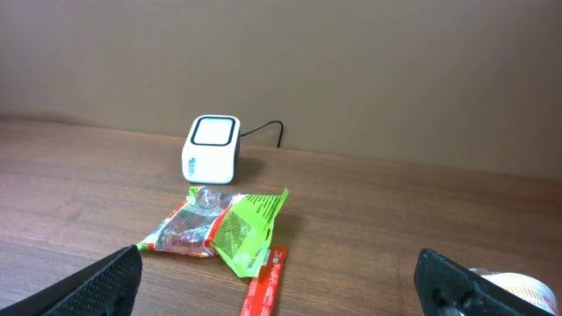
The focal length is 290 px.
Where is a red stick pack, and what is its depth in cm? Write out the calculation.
Location: (267, 281)
Edge pixels: (252, 278), (278, 285)
Apparent size = √((278 - 252)² + (285 - 278)²) = 27 px
Actual size ≈ 3.0 cm
Depth = focal length × actual size / apparent size = 290 × 3.0 / 27 = 32.2 cm
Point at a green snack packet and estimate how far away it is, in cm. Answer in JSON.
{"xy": [219, 226], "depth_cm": 33.1}
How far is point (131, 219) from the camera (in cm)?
40.0
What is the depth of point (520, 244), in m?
0.380
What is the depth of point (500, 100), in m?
0.510
